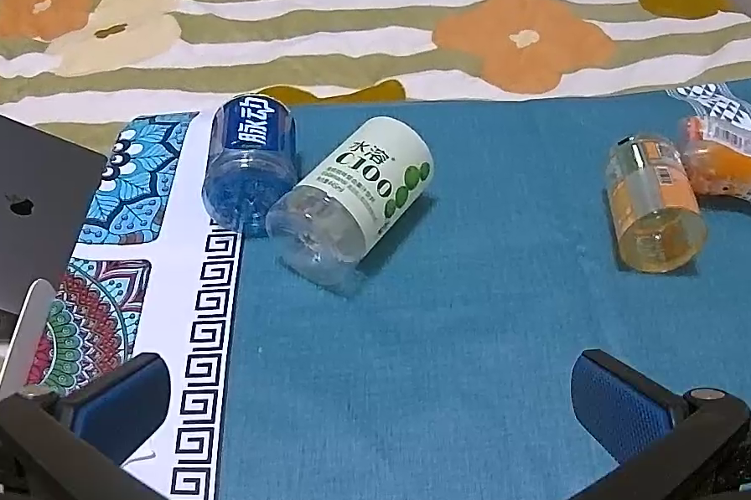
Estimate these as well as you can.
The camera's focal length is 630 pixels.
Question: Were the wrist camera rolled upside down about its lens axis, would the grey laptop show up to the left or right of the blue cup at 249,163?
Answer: Right

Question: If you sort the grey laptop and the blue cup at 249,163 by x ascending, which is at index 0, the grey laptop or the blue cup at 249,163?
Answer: The grey laptop

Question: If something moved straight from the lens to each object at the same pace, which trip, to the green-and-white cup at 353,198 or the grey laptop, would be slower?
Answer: The grey laptop

